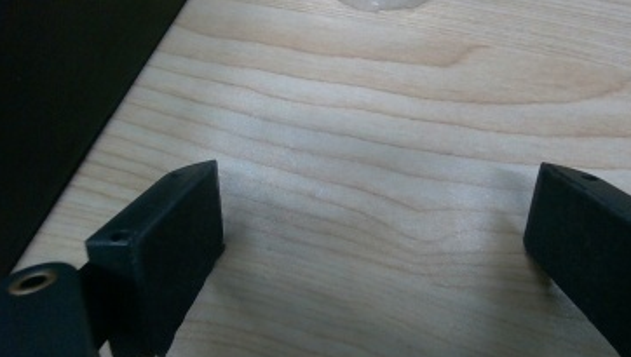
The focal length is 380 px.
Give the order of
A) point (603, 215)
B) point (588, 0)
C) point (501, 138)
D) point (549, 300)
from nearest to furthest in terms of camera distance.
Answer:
point (603, 215), point (549, 300), point (501, 138), point (588, 0)

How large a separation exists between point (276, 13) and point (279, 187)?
0.072 m

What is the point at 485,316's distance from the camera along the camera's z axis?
90 millimetres

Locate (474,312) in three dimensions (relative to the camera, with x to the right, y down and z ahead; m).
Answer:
(0.039, 0.033, 0.091)

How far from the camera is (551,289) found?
0.301ft

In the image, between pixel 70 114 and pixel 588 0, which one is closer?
pixel 70 114

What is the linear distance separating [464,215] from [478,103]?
39 millimetres

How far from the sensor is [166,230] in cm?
6.8

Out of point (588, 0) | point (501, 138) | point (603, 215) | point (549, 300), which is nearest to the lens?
point (603, 215)

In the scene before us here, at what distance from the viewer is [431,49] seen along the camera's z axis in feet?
0.420

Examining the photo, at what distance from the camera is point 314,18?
138mm

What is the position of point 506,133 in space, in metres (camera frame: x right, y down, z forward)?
(0.058, -0.014, 0.112)

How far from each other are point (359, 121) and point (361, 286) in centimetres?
5.0

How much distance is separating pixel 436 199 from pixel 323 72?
0.186 feet

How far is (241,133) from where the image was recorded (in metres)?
0.118

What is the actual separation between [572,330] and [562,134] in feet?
0.185

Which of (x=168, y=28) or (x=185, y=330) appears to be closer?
(x=185, y=330)

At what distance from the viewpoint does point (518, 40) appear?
0.419ft

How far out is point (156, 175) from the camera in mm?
113

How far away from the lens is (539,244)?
85 mm

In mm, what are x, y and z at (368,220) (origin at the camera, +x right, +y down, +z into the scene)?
(15, 11, 103)

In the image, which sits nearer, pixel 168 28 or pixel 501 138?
pixel 501 138

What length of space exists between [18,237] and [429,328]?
0.105 m
